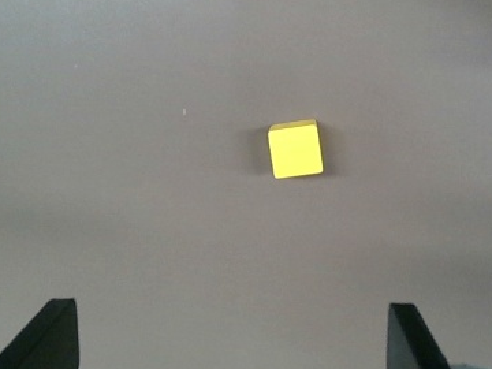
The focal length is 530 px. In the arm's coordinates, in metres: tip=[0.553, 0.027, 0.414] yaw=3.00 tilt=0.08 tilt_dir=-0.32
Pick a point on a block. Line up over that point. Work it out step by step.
Block: at (295, 149)
Spot straight below the gripper: (286, 145)
Offset right in the image ≈ 0.009 m
Offset up in the image ≈ -0.004 m
Image right, in the arm's axes = (cos(yaw), sin(yaw)) = (cos(3.00), sin(3.00)) = (-0.990, 0.141)
Image up, in the arm's axes = (-sin(yaw), cos(yaw)) = (-0.141, -0.990)
Move = offset right · image right + offset up · image up = 0.009 · (-0.990, 0.141) + (-0.004) · (-0.141, -0.990) = (-0.008, 0.005) m
New position = tip + move = (0.553, 0.027) + (-0.008, 0.005) = (0.545, 0.032) m
Distance to move = √((-0.008)² + 0.005²) = 0.009 m
Lined up already (within 0.02 m)? 0.009 < 0.02, so yes
